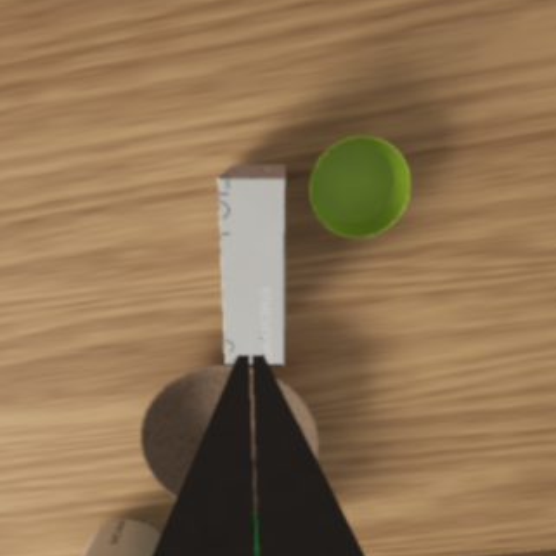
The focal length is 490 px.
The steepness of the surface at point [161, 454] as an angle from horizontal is 60 deg.
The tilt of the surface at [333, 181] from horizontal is 0 deg.
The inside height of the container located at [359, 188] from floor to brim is 1 in.
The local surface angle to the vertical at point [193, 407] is 90 deg.
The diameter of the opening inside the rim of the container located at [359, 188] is 2 in.
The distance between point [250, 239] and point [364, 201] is 4 in.
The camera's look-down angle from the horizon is 73 deg.
